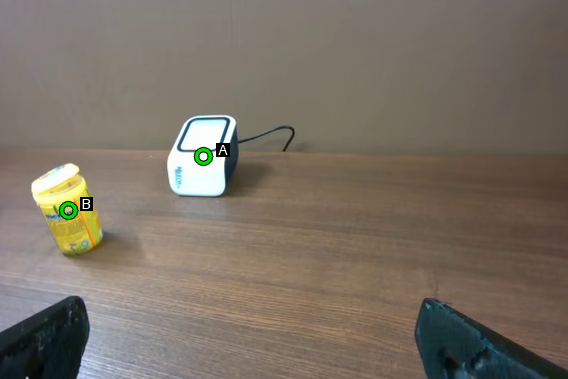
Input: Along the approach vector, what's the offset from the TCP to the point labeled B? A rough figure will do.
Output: ~271 mm
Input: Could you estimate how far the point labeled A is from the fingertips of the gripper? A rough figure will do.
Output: ~417 mm
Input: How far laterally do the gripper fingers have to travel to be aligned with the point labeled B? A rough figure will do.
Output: left by 213 mm
